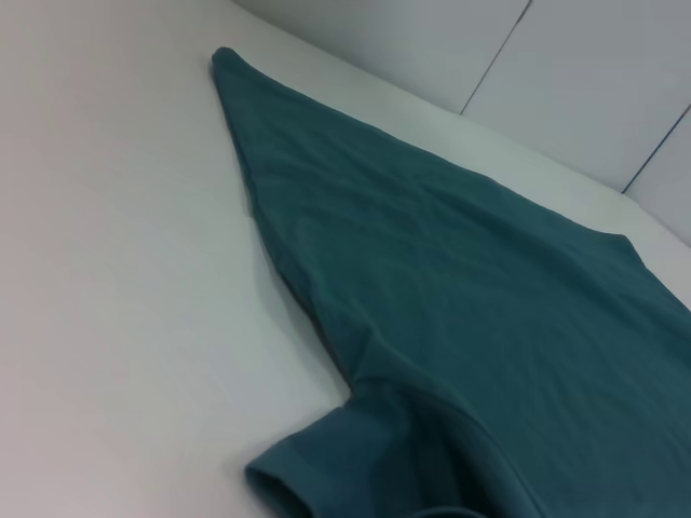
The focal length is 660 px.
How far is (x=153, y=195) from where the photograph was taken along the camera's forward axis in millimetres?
334

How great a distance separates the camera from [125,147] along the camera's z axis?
36.2cm

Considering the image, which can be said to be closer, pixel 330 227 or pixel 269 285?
pixel 269 285

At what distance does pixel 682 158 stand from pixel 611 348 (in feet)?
2.482

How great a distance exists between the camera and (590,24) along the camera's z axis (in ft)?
3.211

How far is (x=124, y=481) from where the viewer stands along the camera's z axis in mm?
191

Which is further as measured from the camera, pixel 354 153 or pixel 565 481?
pixel 354 153

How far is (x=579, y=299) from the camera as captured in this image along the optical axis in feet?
1.764

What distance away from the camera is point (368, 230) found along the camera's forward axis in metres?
0.435

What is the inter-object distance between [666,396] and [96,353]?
0.381 metres

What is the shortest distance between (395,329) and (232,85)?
294 mm

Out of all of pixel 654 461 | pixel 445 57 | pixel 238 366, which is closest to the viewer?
pixel 238 366

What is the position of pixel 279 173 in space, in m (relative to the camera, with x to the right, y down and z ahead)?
(-0.039, -0.060, 0.438)

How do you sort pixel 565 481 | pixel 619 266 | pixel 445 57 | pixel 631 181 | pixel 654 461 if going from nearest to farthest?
pixel 565 481, pixel 654 461, pixel 619 266, pixel 445 57, pixel 631 181

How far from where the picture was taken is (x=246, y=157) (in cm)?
42.9

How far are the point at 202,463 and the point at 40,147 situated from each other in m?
0.190

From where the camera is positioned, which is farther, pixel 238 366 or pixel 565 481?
pixel 565 481

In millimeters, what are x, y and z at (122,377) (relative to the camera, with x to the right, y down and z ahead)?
(-73, 38, 223)

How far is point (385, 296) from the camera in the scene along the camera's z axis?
0.367 meters

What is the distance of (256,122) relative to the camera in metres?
0.498

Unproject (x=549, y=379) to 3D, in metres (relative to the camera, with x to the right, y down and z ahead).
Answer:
(0.122, 0.067, 0.383)

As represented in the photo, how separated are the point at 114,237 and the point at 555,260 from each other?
0.406 meters

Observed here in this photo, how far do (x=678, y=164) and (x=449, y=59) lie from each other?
1.454ft
